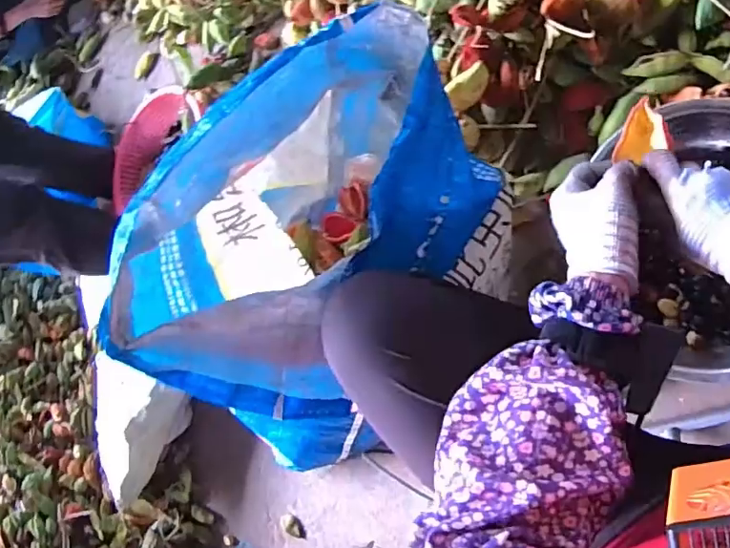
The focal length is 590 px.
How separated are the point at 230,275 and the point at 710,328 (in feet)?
1.956

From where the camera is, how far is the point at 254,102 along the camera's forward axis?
53.5 centimetres

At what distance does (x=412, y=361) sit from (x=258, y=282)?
23.4cm

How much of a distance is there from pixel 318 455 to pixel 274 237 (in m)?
0.425

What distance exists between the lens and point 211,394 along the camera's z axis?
55.9cm

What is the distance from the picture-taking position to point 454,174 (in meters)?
0.538

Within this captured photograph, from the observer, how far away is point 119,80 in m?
1.566

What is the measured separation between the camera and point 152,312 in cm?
57.8

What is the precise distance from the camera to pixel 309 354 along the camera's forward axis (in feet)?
1.935

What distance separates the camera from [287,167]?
33.83 inches

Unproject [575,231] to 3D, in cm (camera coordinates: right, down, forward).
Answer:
(16.4, -3.2, 43.7)

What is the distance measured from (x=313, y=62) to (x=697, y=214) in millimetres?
388

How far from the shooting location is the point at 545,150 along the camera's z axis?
0.790 metres

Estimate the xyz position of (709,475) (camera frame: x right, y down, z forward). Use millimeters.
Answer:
(197, 131, 299)

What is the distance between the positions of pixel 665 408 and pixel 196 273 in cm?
64.6

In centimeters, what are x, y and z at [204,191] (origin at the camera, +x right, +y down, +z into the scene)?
(-16.8, -7.6, 58.2)

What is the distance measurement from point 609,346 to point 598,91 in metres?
0.496

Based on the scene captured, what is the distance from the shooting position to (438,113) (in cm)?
52.4
